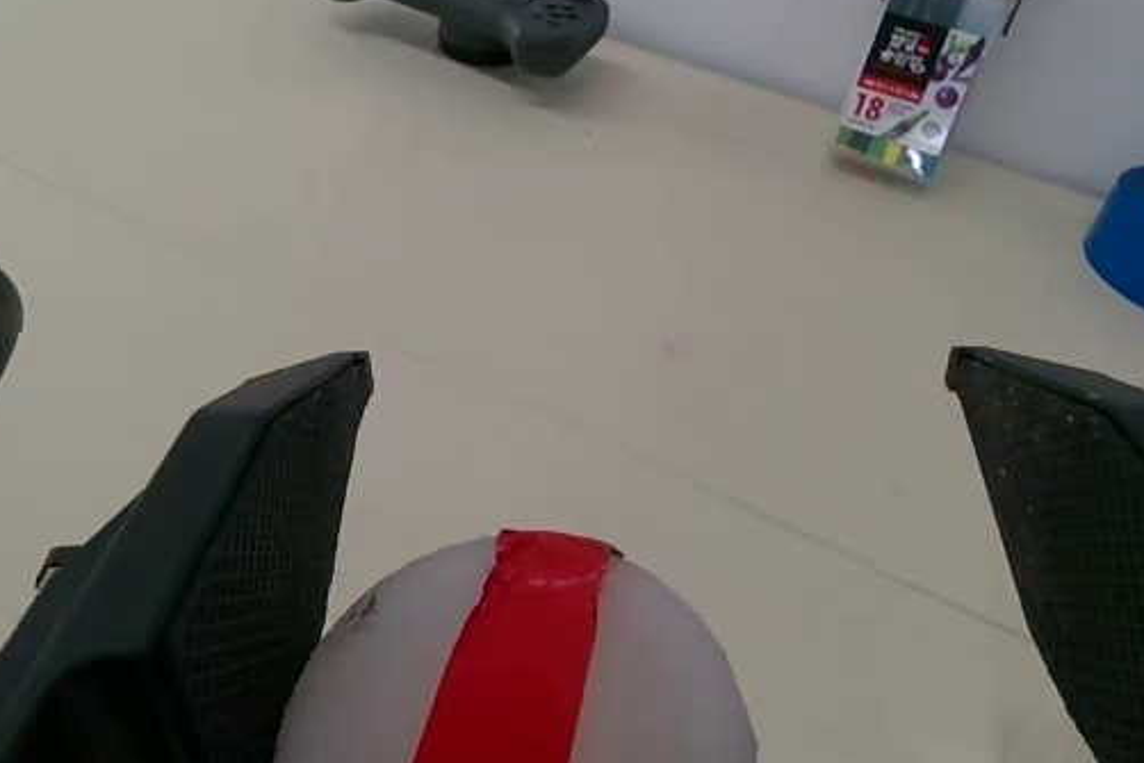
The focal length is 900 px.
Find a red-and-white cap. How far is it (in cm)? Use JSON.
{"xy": [518, 704], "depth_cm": 6.7}
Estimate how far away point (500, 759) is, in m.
0.063
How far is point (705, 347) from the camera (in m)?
0.423
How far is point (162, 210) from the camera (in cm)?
44.8
